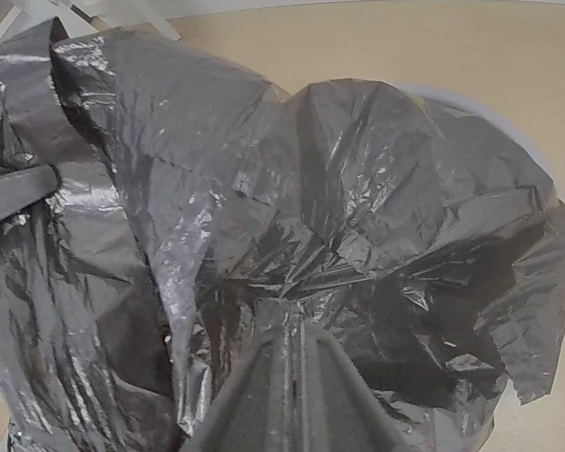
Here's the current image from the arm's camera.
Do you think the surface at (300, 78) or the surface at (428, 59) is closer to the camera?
The surface at (428, 59).
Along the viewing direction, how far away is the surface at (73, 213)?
5.3 inches.
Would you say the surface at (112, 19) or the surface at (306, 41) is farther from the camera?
The surface at (112, 19).
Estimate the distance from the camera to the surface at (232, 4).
24.9 inches.
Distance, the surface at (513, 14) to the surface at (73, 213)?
23.6 inches.
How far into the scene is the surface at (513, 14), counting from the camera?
15.6 inches.
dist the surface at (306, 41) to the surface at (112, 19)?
25.7 inches.
